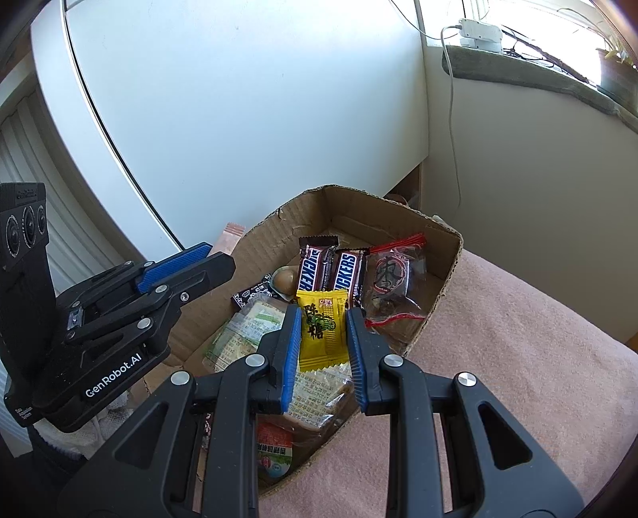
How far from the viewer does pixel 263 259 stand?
0.810ft

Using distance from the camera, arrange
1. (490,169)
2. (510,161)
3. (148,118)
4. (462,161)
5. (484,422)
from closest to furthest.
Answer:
(484,422) → (148,118) → (510,161) → (490,169) → (462,161)

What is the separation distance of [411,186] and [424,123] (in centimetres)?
21.1

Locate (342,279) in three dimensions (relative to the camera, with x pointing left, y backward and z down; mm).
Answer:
(-20, -212, 24)

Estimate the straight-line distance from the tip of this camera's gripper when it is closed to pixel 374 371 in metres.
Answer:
0.058

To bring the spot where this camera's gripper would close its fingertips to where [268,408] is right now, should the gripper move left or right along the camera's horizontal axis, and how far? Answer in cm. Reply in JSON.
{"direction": "left", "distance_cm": 1.7}

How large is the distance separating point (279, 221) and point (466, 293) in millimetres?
200

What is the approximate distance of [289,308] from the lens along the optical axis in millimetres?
117

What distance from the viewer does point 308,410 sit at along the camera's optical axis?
128mm

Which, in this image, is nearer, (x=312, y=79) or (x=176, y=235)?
(x=176, y=235)

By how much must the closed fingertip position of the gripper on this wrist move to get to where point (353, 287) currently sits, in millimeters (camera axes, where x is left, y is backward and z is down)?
(-27, -75, -6)

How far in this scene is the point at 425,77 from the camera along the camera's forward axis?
44.3 centimetres

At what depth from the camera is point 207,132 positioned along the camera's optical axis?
0.220 metres

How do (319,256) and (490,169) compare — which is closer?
(319,256)

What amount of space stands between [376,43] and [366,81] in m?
0.087

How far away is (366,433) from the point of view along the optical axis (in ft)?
0.473

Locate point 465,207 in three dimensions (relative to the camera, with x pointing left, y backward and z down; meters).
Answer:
(-0.403, -0.587, -0.121)

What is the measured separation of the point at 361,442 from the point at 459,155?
2.048 feet

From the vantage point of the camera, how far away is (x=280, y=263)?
0.263 metres

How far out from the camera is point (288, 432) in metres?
0.134

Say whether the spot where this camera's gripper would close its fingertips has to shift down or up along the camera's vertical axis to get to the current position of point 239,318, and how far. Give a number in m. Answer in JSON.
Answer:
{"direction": "down", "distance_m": 0.021}

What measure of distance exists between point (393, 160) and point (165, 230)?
46.0cm

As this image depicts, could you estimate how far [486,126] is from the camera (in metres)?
0.409

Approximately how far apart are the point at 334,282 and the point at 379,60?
0.399 m

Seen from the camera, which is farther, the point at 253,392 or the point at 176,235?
the point at 176,235

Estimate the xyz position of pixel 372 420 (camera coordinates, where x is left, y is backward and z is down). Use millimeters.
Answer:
(-40, -150, 129)

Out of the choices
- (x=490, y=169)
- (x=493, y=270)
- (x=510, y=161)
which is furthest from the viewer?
(x=490, y=169)
